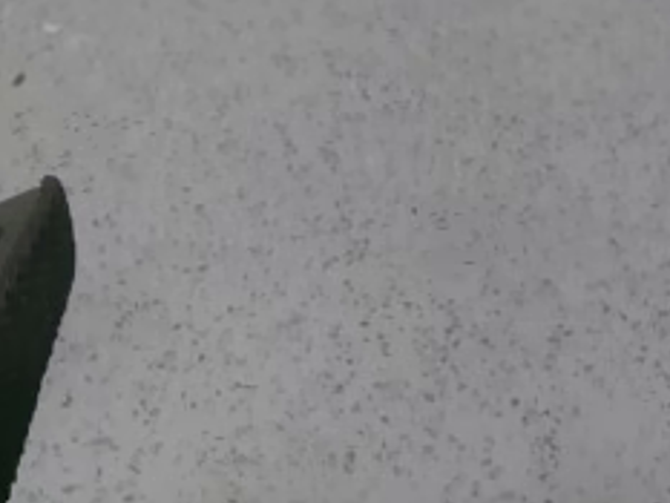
**Question:** how far away is the point at (297, 196) from the camera in this shot
A. 38.6 centimeters
B. 18.9 centimeters
C. 27.0 centimeters
**Answer:** A

**Question:** I'd like to know how much farther the point at (636, 188) is than the point at (392, 438) from where the camera is.
A. 4.3 centimeters
B. 17.8 centimeters
C. 36.3 centimeters
D. 8.7 centimeters
**Answer:** D

**Question:** How far from the camera would you say the point at (67, 331) is?
A. 33.2 centimeters
B. 59.9 centimeters
C. 10.2 centimeters
D. 18.4 centimeters
**Answer:** A

**Question:** Tell which is farther away: the point at (521, 467) or the point at (651, 119).
A. the point at (521, 467)
B. the point at (651, 119)
**Answer:** B

**Question:** The point at (199, 280) — depth?
A. 35.2 centimeters
B. 14.9 centimeters
C. 22.9 centimeters
**Answer:** A

**Question:** Estimate how far the point at (392, 438) lies from the point at (199, 280) in the physical scene.
A. 21.0 centimeters
B. 4.7 centimeters
C. 9.9 centimeters
D. 44.7 centimeters
**Answer:** C

